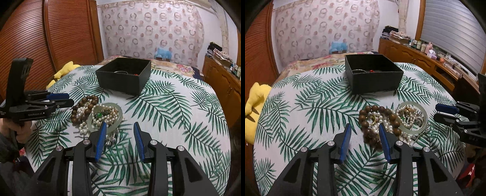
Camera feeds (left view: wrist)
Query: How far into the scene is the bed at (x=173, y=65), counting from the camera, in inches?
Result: Approx. 43.8 in.
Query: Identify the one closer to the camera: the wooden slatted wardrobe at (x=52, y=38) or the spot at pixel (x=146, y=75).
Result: The spot at pixel (x=146, y=75).
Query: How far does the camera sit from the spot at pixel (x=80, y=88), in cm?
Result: Approx. 29.9 cm.
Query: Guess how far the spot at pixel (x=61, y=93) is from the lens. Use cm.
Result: Approx. 19.6 cm.
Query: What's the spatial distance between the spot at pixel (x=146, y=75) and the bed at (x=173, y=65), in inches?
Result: Approx. 47.6 in.
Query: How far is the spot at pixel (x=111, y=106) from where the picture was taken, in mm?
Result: Approx. 185 mm.
